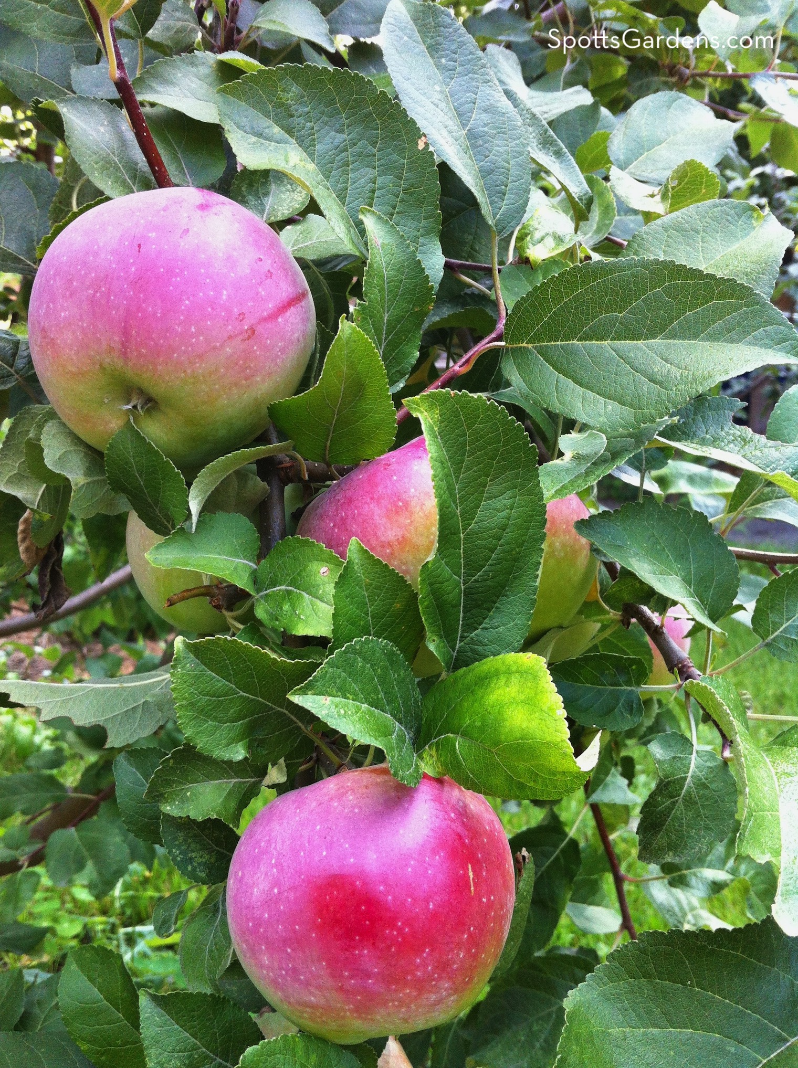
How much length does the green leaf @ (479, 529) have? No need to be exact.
~7 centimetres
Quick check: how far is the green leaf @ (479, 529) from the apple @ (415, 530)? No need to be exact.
~3 centimetres
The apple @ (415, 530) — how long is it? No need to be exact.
~8 centimetres
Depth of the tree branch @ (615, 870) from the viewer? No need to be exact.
~57 centimetres
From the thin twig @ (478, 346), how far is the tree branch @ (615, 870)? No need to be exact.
~28 centimetres
